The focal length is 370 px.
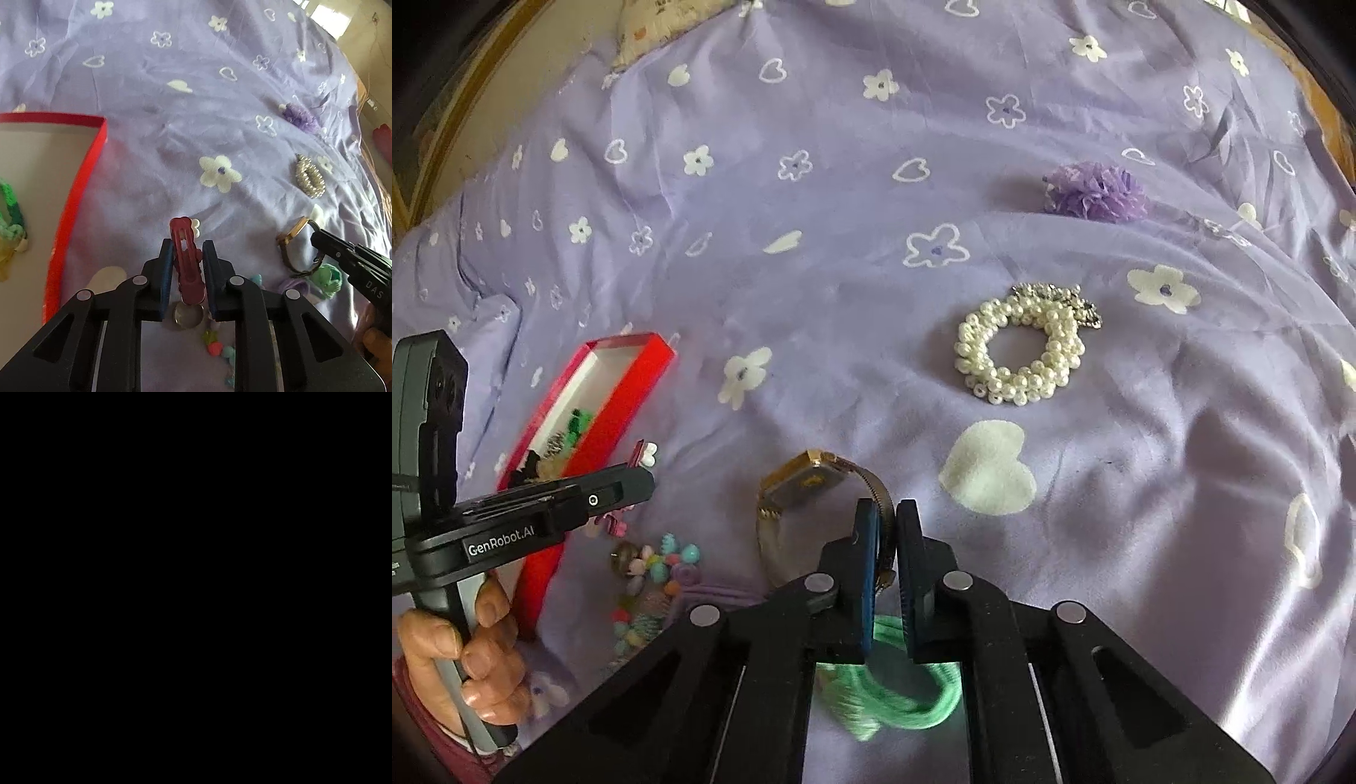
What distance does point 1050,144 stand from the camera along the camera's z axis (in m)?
0.268

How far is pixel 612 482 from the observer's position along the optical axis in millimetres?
147

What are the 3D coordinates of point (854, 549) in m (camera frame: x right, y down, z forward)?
(-0.007, 0.035, 0.091)

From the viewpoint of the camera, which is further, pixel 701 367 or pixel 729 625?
pixel 701 367

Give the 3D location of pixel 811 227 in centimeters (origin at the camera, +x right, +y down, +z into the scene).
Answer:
(-6.3, -16.3, 29.2)

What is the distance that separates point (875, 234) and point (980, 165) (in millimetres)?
135

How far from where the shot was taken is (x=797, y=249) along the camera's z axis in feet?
0.898

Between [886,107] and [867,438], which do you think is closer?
[867,438]

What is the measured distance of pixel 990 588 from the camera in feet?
0.239

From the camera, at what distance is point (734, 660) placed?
0.196ft

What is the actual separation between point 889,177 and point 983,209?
0.121m

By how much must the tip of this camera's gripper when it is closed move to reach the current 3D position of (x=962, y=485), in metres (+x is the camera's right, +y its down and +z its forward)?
(0.028, -0.011, 0.003)

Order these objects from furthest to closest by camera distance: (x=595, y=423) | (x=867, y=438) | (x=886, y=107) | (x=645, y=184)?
(x=645, y=184), (x=886, y=107), (x=595, y=423), (x=867, y=438)

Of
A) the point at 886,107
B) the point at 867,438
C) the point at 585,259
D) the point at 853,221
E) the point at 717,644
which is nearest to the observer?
the point at 717,644

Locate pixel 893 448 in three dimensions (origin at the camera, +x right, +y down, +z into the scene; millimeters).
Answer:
(5, 14, 150)

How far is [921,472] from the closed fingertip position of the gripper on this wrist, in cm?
2.3

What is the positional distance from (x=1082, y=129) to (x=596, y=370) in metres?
0.599

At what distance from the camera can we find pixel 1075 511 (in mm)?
112

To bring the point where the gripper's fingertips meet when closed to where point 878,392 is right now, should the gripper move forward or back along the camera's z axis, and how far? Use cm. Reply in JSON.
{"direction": "forward", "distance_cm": 3.8}

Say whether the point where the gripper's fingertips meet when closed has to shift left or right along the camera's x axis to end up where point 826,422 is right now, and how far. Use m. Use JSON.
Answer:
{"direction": "left", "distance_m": 0.026}

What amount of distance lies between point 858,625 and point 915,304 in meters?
0.164

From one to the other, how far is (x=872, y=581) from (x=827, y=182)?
0.379m

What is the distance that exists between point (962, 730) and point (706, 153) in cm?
55.6

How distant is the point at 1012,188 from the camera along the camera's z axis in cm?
25.1

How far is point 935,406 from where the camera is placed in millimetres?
152

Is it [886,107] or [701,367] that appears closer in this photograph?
[701,367]

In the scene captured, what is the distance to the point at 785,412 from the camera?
0.588 ft
